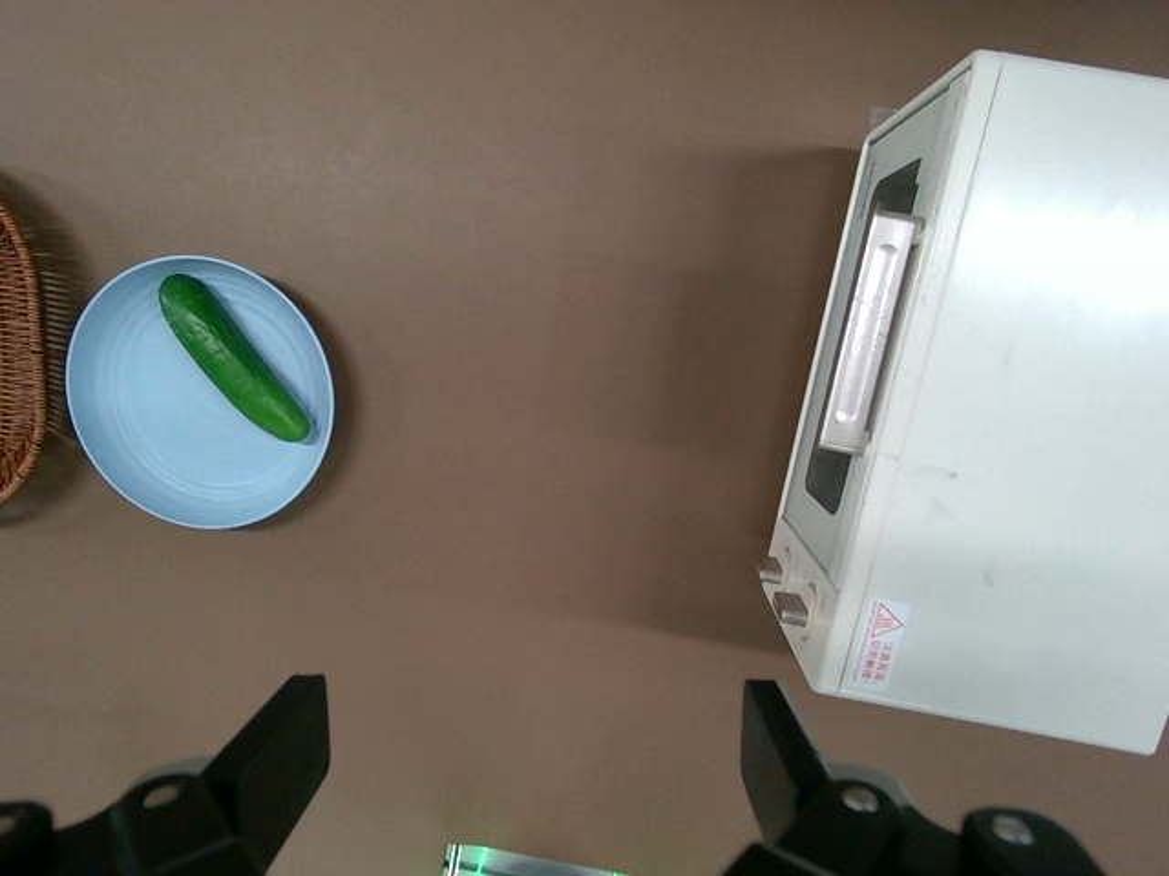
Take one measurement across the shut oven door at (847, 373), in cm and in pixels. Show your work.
Real size ≈ 28.5 cm
Edge pixels: (804, 543), (916, 108)
Apparent size = √((916 − 804)² + (543 − 108)²) = 449 px
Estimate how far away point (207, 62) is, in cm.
55.5
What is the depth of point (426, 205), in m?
0.568
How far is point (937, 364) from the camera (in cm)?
36.9
